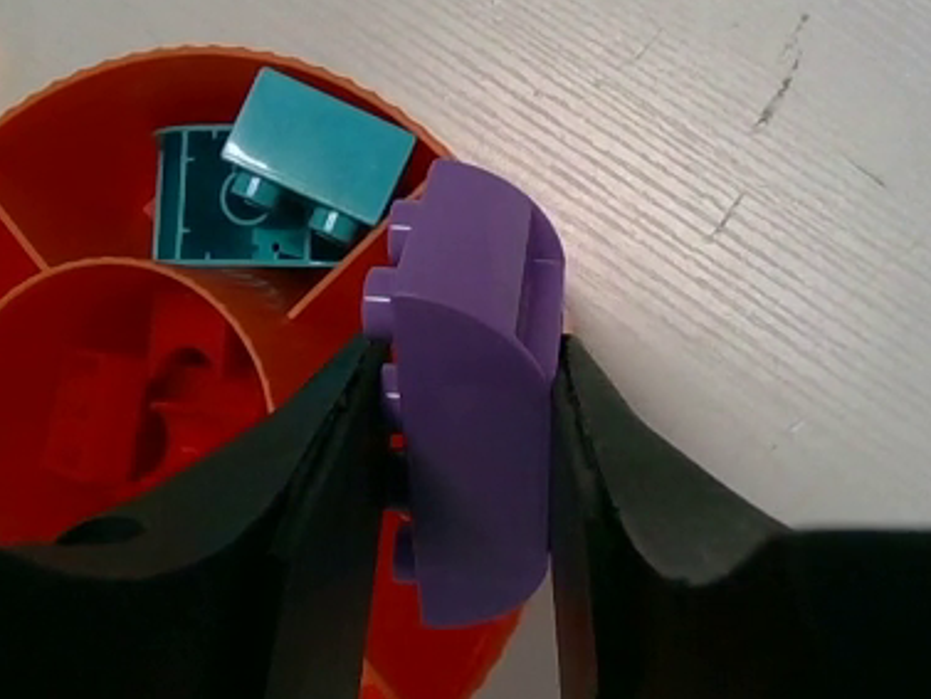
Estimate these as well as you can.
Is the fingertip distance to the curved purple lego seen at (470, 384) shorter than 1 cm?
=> no
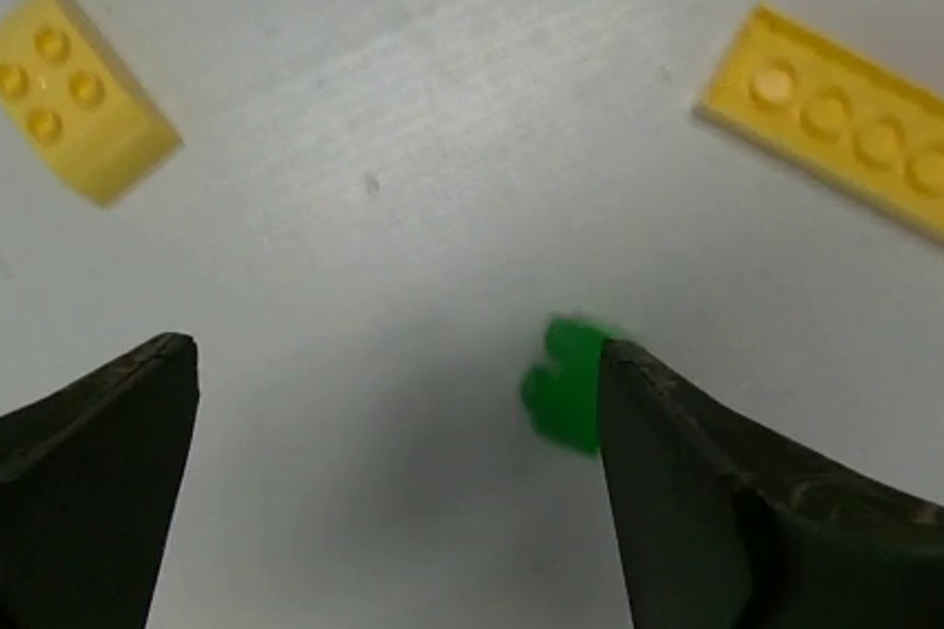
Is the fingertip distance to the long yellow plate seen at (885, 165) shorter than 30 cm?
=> yes
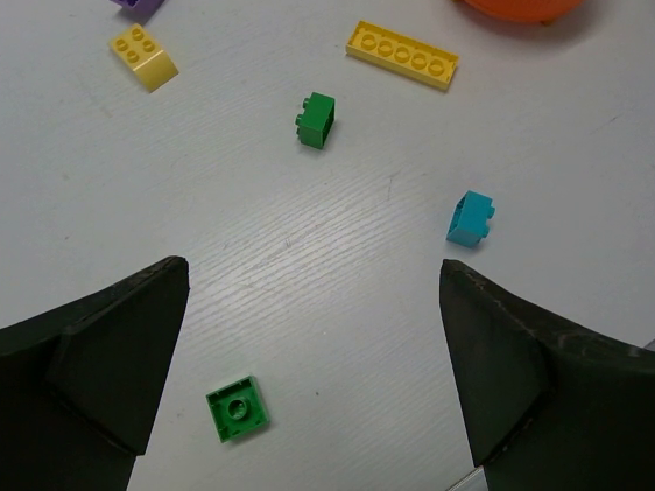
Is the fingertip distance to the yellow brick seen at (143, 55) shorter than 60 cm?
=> yes
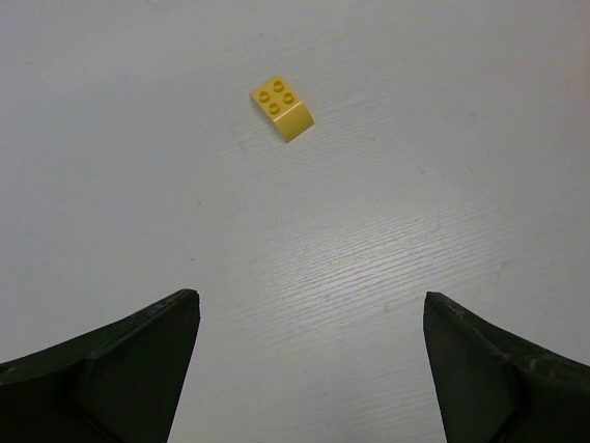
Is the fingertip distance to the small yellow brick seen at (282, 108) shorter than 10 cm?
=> no
